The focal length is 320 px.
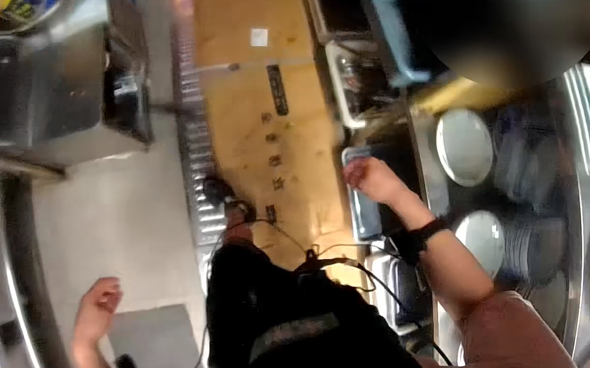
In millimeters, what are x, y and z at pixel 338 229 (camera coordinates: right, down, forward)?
(185, 197, 1357)

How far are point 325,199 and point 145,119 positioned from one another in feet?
2.798

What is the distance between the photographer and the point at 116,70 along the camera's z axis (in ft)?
3.872

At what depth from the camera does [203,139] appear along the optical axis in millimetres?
1405

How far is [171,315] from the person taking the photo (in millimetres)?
1289

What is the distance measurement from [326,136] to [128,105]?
90.1 cm

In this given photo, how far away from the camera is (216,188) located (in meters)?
1.384

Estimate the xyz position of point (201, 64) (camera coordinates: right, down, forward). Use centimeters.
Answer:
(-45.5, -58.9, 144.5)

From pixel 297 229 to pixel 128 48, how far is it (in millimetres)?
1118

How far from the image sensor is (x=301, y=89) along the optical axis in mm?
1473

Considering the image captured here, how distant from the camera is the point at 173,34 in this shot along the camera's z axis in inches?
62.43

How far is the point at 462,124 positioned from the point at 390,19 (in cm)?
38.5

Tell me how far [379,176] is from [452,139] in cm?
51.4

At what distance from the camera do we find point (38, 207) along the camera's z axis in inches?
44.26

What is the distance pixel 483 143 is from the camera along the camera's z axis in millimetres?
866

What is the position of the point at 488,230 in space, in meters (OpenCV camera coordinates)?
(0.529, 0.126, 0.754)

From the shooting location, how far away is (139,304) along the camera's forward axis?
1.235 metres
